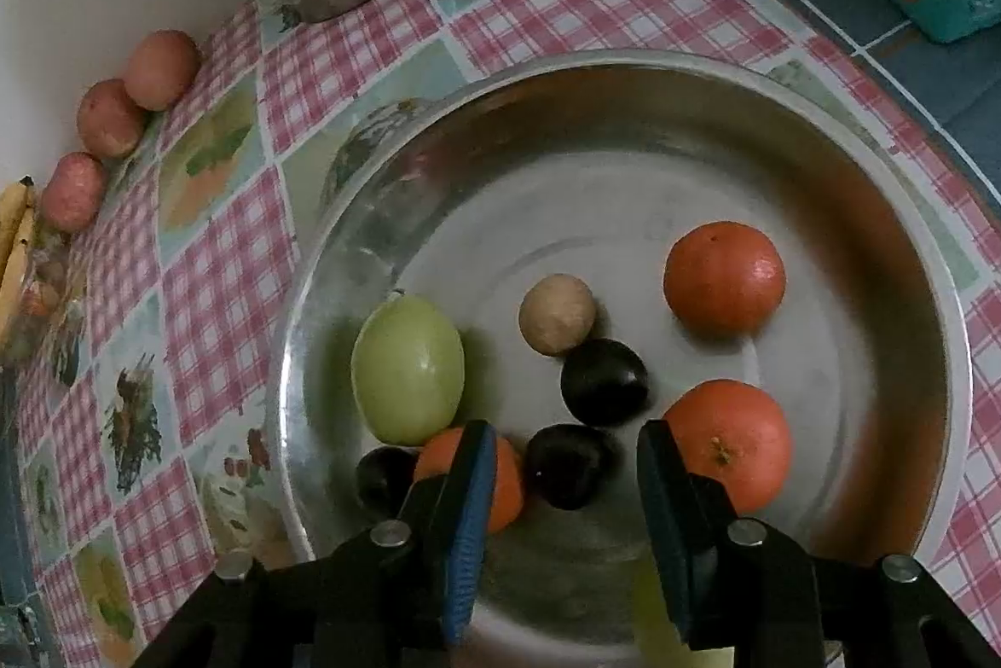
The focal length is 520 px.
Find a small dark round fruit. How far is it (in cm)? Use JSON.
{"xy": [604, 379], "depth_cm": 15.4}
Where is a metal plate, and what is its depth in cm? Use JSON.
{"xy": [575, 163], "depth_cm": 19.5}
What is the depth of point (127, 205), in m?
0.32
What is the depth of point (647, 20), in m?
0.21
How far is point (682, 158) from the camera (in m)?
0.18
